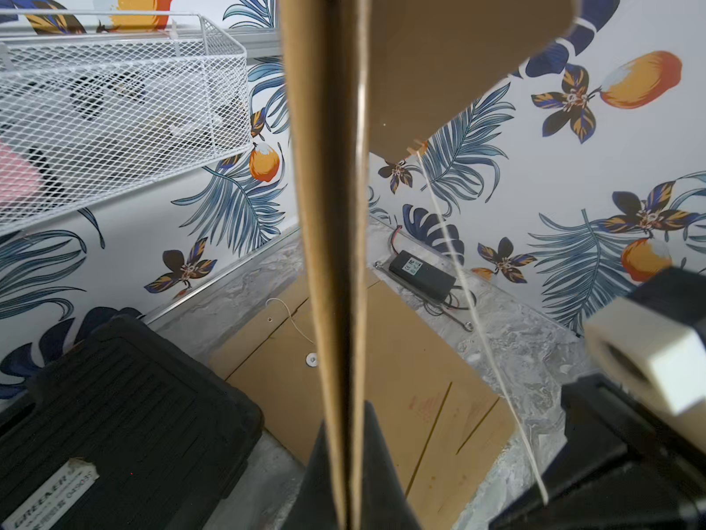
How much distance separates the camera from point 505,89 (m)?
0.564
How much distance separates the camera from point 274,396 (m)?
0.468
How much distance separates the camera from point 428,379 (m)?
0.526
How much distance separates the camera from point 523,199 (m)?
0.640
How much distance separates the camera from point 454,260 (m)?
0.808
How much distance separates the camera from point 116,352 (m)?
0.400
